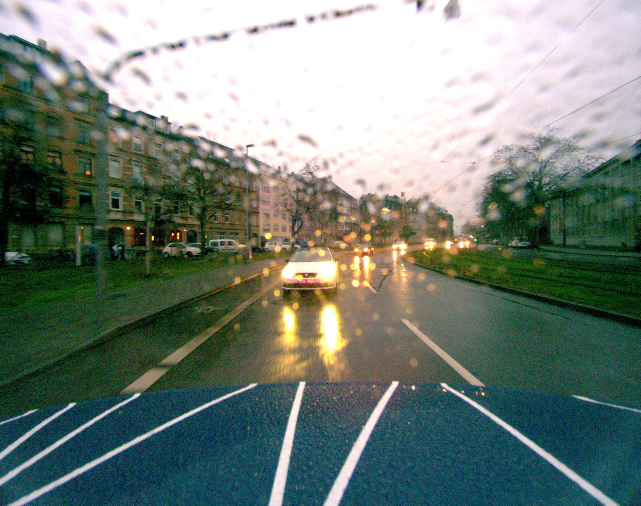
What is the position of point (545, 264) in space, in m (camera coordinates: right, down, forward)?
(12.73, 0.66, 16.67)

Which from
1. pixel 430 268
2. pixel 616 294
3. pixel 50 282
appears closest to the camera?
pixel 616 294

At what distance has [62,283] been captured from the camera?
10687mm

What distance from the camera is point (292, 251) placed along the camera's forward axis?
34666 mm

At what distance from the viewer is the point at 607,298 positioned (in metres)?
7.47

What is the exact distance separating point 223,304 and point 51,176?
30.3 meters

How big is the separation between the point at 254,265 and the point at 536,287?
14804 mm

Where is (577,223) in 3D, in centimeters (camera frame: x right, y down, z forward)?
(4959, -583, 5681)

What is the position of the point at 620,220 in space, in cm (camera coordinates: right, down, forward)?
(3992, -444, 3956)

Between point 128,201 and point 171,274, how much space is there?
2486cm

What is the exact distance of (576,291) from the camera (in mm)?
8479

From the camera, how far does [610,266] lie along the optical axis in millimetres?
15122

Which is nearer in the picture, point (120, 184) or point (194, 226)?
point (120, 184)

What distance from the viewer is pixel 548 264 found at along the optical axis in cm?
1715

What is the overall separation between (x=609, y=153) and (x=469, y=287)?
44.0 meters

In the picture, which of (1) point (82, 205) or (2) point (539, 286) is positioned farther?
(1) point (82, 205)

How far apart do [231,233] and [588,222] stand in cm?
6239

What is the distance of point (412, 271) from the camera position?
14.9m

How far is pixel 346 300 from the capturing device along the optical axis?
8.17 meters

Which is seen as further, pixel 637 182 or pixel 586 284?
pixel 637 182

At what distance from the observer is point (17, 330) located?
16.3 feet

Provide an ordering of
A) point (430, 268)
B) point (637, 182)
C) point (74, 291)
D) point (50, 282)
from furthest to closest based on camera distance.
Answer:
point (637, 182), point (430, 268), point (50, 282), point (74, 291)

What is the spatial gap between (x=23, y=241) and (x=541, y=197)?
202 feet
